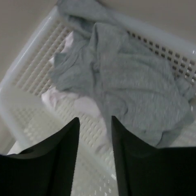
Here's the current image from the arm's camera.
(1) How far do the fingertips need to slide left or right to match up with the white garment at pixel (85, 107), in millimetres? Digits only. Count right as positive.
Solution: -25
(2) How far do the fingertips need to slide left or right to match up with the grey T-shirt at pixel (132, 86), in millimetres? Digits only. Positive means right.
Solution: +54
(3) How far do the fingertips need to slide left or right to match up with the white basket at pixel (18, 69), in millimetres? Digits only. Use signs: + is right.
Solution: -158
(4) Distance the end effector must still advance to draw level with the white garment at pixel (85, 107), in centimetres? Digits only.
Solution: 12.0
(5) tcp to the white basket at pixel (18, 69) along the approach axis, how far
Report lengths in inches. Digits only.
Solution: 6.7
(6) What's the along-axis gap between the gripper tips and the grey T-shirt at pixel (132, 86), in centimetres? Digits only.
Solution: 9.1
